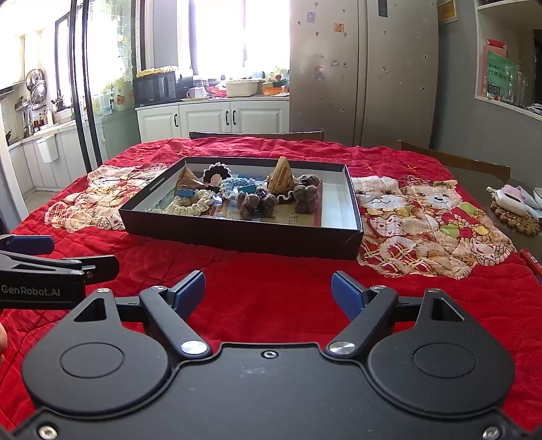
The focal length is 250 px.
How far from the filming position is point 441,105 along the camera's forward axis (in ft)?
3.951

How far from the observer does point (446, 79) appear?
1.087 meters

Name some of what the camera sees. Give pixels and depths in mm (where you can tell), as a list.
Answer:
- fridge [362,74]: 1213 mm
- white dish [512,203]
- shallow black box [237,234]: 287 mm
- red quilted cloth [264,281]: 259 mm

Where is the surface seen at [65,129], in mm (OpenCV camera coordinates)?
(-2096, -865, 1857)

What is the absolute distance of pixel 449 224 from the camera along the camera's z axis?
0.330 m

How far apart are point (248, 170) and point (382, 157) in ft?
1.154

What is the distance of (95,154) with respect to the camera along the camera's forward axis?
1621 mm

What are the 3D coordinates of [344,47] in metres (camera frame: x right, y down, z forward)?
(0.422, -0.931, 1.149)

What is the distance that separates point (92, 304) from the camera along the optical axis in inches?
2.67

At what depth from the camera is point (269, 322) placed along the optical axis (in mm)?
215

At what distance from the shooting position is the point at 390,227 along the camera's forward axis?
32.6cm

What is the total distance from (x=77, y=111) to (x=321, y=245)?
1.985m

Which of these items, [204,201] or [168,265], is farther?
[204,201]

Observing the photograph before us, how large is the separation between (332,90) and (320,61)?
0.184 meters

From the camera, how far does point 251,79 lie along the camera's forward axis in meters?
1.759

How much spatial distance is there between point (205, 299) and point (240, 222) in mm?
92

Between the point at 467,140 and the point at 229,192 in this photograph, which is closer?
the point at 229,192

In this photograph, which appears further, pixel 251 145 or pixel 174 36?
pixel 174 36
